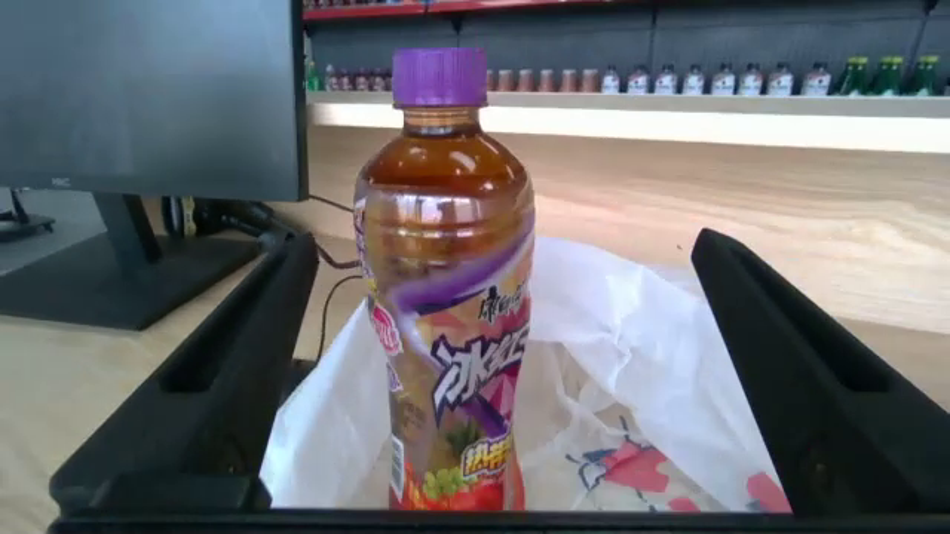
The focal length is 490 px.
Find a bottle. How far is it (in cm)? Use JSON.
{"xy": [443, 199], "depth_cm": 15.3}
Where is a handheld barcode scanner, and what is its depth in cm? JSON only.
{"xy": [159, 475], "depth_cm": 6.1}
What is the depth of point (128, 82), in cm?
43.2
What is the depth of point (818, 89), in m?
1.526
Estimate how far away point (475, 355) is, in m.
0.167
